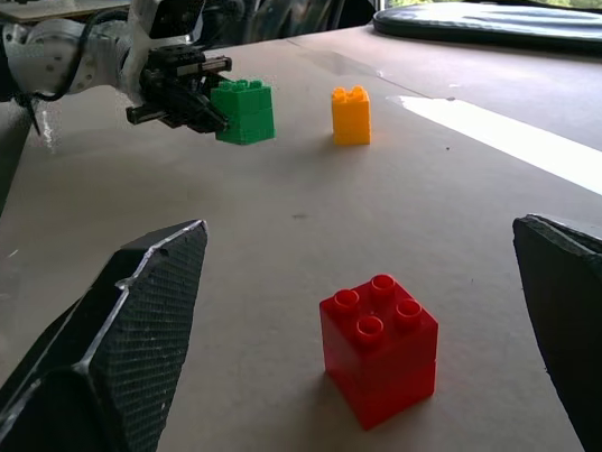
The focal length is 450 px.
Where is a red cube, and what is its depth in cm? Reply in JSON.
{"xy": [379, 334], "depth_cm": 14.4}
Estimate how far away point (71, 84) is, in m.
0.383
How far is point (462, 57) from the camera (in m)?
0.595
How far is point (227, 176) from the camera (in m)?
0.336
